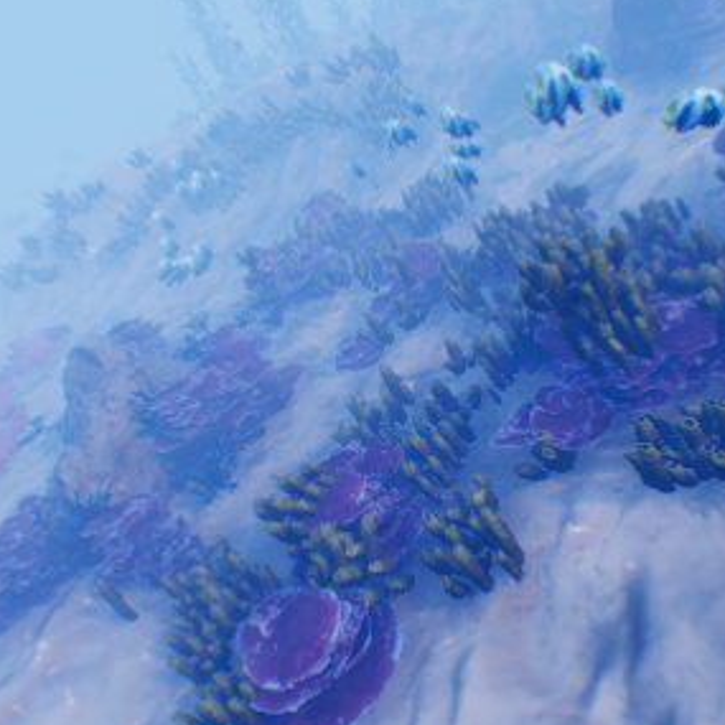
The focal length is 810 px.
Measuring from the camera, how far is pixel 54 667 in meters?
9.73

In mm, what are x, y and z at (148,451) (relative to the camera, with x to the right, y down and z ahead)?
(-3069, 1345, 11883)

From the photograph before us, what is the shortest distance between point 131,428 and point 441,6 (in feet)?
83.6

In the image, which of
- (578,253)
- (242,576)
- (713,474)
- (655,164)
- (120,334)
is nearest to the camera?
(713,474)

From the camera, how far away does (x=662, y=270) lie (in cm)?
849

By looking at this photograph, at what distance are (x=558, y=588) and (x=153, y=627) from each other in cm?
505

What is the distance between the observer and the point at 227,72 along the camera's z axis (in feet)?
108

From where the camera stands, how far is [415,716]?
22.2 ft

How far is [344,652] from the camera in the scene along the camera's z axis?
7.26m

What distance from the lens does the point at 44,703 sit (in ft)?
30.2

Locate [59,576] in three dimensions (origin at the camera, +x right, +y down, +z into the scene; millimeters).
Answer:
(-4183, 3017, 11298)

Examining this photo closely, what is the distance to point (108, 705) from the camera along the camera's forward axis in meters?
8.76

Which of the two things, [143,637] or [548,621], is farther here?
[143,637]

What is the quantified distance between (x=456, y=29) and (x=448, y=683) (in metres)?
17.4

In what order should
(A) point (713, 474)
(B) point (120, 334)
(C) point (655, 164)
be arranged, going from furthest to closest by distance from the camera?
(B) point (120, 334), (C) point (655, 164), (A) point (713, 474)

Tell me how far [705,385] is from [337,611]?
162 inches

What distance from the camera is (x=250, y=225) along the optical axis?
21105 mm

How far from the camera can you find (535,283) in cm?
754

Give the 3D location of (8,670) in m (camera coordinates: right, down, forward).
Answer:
(-4.43, 3.91, 10.14)

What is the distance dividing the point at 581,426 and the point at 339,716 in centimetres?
344

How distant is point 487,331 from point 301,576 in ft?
13.9

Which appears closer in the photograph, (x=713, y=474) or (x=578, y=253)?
(x=713, y=474)

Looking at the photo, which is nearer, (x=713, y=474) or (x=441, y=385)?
(x=713, y=474)
